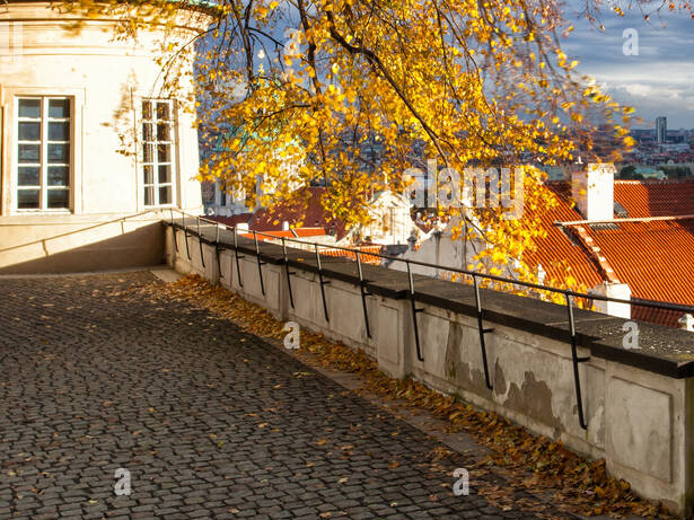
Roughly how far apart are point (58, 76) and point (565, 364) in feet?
47.6

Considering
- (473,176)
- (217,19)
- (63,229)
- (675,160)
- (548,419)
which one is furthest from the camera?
(675,160)

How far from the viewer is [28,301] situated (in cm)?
1570

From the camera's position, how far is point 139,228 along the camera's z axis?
20.1 meters

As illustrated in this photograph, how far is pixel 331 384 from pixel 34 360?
3.32m

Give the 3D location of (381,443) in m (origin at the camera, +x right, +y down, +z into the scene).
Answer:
(0.25, 1.30, 7.57)

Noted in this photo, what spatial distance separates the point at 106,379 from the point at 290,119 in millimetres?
3551

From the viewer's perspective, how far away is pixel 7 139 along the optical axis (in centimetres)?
1914

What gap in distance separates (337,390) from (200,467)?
2.46 m

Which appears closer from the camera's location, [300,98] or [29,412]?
[29,412]

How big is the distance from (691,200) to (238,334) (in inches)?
1192

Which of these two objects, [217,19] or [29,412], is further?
[217,19]

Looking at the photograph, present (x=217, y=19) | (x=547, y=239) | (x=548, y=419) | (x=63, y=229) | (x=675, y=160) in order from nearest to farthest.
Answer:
(x=548, y=419) → (x=217, y=19) → (x=63, y=229) → (x=547, y=239) → (x=675, y=160)

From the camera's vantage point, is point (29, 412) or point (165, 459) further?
point (29, 412)

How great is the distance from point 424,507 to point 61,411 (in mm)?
3909

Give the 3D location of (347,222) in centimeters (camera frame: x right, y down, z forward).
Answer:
(1, -42, 1201)

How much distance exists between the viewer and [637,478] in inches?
232

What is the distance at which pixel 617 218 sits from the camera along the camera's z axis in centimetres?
3661

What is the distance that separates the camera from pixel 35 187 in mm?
19469

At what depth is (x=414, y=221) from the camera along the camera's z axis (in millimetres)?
12084

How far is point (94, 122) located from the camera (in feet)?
64.1

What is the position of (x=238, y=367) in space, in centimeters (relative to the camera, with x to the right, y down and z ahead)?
(-105, 105, 1065)

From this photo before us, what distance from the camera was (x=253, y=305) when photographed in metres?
14.5
